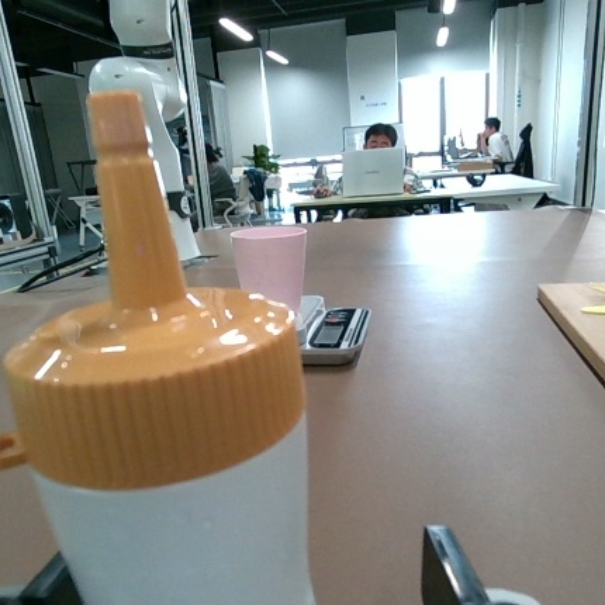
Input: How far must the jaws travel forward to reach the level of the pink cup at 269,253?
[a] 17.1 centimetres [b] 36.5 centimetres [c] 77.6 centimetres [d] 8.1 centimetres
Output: b
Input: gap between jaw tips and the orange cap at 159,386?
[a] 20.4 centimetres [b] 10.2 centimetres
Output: b
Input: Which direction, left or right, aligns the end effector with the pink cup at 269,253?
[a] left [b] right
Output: a
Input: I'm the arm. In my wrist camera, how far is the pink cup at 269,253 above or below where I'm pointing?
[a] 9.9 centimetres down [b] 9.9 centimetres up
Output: b
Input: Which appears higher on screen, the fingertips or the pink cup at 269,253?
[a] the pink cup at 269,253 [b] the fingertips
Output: a
